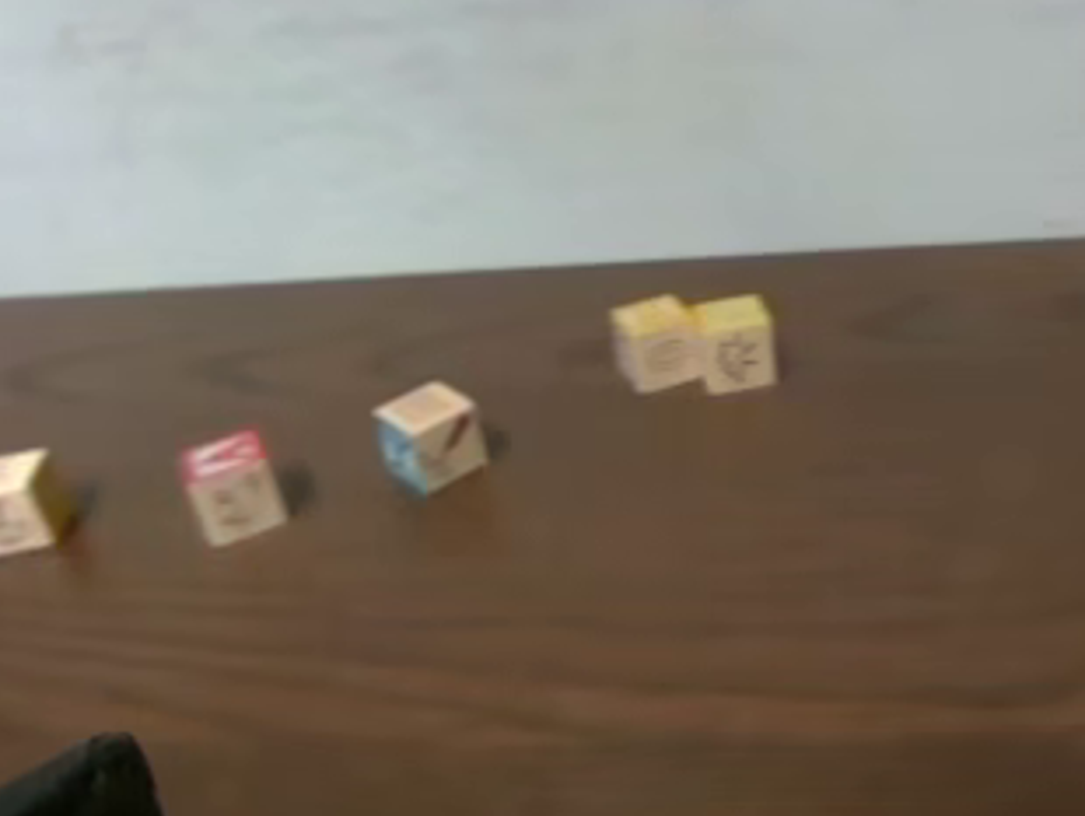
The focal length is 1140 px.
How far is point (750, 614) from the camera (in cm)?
36.7
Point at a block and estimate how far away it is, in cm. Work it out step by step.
Pixel: (432, 418)
Edges: (385, 460), (478, 413)
Apparent span = √((478 - 385)² + (460 - 413)²) = 104 px
Physical span ≈ 4.1 cm
Distance from the camera = focal length × physical span / apparent span = 1140 × 4.1 / 104 = 44.9 cm
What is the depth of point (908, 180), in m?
0.581
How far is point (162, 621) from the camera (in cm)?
39.8
